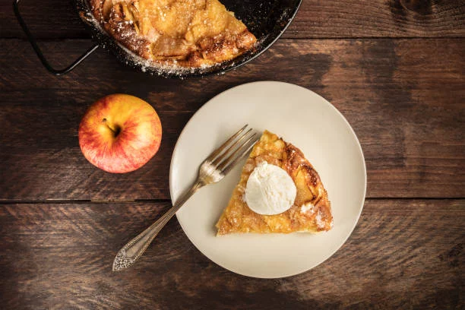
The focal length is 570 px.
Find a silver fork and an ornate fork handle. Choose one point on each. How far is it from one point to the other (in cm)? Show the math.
Silver fork: at (203, 179), depth ≈ 53.5 cm
Ornate fork handle: at (149, 234), depth ≈ 53.5 cm
Gap in the image plane ≈ 7.2 cm
Depth gap = 53.5 - 53.5 = 0.0 cm
Straight-line distance = sqrt(gap in the image plane^2 + depth gap^2) = sqrt(7.2^2 + 0.0^2) = 7.2 cm
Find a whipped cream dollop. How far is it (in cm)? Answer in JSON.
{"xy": [270, 190], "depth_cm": 51.5}
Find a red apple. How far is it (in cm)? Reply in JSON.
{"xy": [120, 133], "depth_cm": 50.5}
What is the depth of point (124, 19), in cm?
50.8
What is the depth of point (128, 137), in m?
0.501
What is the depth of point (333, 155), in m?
0.544
